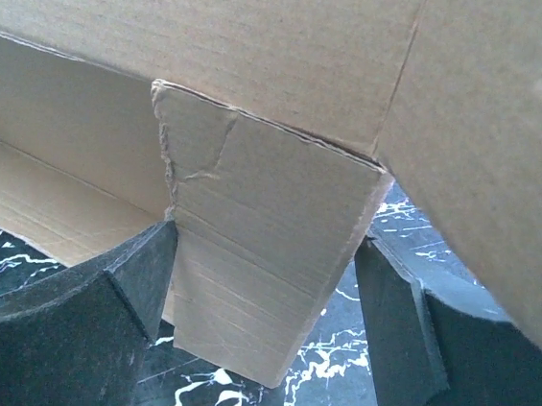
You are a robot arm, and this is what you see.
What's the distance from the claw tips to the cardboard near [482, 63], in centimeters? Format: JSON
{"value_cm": 10.4}
